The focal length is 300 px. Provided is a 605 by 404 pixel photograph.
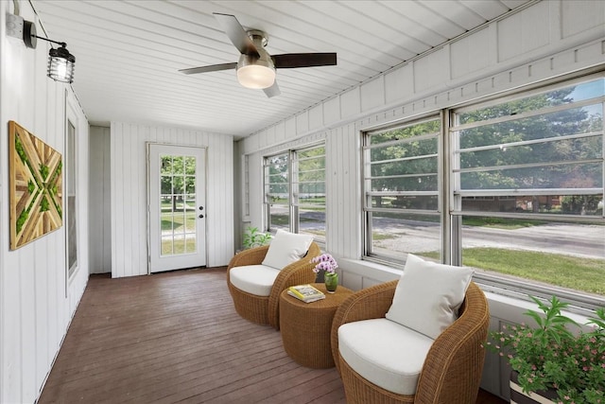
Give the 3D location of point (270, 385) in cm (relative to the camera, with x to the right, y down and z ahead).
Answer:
(-22, 129, 211)

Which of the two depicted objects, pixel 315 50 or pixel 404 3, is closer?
pixel 404 3

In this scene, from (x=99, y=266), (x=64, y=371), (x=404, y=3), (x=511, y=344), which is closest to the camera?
(x=511, y=344)

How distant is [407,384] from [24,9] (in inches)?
117

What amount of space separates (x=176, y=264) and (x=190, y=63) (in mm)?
3733

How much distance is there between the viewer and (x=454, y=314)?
1.86m

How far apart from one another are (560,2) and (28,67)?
3.18m

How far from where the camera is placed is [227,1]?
1.85m

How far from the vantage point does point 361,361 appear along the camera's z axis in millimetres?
1647

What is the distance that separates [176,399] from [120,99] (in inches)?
133

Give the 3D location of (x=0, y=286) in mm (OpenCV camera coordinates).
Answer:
(-1372, 382, 1365)

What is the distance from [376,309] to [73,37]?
299cm

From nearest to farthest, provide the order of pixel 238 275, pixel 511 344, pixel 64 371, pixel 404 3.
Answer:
pixel 511 344, pixel 404 3, pixel 64 371, pixel 238 275

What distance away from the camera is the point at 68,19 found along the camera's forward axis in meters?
2.03

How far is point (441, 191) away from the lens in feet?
8.39

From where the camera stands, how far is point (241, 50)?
1.93 meters

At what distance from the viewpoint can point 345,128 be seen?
3488 mm

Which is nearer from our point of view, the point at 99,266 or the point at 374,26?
the point at 374,26

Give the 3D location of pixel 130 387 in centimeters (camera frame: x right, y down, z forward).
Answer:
(-119, 129, 209)

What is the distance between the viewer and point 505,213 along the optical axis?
218 centimetres

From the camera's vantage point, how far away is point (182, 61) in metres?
2.62

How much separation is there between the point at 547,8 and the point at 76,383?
396cm
